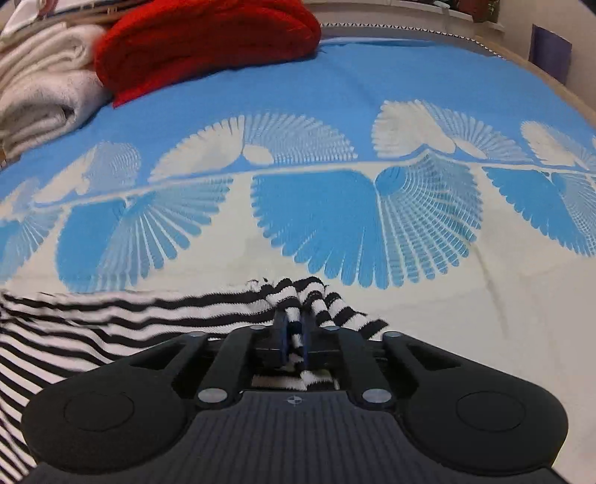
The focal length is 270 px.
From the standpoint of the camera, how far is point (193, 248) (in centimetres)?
25.9

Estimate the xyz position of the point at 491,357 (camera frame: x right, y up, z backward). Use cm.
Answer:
(15.0, -8.2, -16.2)

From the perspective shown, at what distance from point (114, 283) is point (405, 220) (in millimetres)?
295

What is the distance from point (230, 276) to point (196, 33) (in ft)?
1.929

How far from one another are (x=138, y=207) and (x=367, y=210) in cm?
26.7

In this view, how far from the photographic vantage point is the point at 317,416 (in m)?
0.051

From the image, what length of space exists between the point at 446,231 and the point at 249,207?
0.197 metres

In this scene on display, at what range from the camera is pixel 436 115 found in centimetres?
36.5

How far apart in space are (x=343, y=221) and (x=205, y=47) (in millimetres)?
577

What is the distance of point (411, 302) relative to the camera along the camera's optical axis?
201 mm

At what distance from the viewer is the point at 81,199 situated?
33.8 centimetres

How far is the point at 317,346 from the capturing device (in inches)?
3.61

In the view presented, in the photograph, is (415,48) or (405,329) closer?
(405,329)

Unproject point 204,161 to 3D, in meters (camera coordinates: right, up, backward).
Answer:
(-0.118, 0.116, -0.344)

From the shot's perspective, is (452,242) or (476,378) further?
(452,242)

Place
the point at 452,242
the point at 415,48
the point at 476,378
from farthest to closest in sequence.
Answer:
the point at 415,48
the point at 452,242
the point at 476,378

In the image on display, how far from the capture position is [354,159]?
0.312 metres

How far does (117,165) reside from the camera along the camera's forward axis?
1.233ft

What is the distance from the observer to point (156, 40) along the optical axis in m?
0.455

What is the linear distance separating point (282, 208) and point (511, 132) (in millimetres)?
422

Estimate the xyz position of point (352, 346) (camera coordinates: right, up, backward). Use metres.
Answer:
(0.019, -0.031, -0.083)

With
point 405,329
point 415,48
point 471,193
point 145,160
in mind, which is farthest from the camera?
point 415,48
